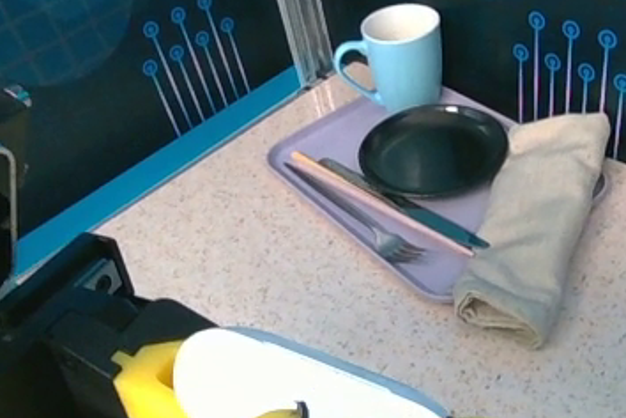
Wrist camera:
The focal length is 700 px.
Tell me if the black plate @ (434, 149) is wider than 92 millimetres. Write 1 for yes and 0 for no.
1
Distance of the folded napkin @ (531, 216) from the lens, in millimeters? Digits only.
596
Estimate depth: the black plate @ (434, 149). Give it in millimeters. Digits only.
712
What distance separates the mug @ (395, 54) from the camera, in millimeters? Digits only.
715
